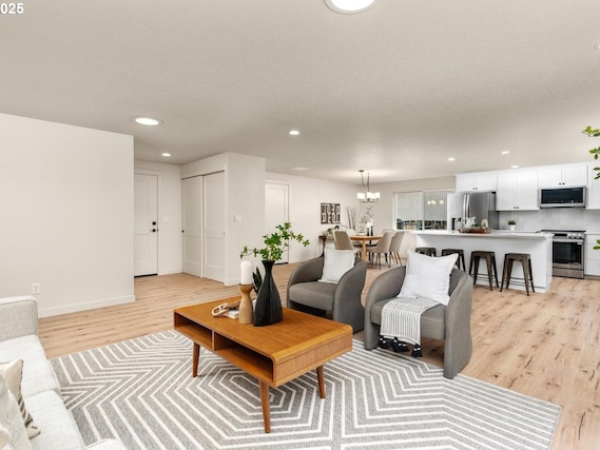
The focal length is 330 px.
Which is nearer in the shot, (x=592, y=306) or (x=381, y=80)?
(x=381, y=80)

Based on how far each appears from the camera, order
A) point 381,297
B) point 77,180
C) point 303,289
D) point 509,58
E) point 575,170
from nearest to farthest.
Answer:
point 509,58 → point 381,297 → point 303,289 → point 77,180 → point 575,170

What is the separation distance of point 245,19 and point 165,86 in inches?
50.2

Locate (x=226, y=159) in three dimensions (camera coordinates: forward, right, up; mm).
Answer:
(5504, -1216, 1084)

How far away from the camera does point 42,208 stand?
3883mm

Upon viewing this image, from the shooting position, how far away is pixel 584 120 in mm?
3519

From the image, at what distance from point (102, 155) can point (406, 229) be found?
757 cm

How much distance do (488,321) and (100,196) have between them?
4.88 meters

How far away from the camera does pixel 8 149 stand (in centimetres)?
367

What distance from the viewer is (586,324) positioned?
3461 millimetres

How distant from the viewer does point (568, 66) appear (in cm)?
233

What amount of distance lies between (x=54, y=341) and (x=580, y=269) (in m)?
8.00

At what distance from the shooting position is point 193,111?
3.45 meters

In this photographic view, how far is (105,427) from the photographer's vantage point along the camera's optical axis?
1846 millimetres

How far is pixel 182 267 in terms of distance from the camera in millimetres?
6922

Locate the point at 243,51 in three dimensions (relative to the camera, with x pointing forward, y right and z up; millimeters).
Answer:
(2209, -377, 1160)

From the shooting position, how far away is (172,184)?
6.73 m

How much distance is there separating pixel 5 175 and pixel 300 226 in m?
5.83

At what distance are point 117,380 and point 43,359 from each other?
2.32ft

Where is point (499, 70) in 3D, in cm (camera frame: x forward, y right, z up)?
(242, 150, 117)

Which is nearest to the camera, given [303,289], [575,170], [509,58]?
[509,58]

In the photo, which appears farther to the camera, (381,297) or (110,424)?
(381,297)
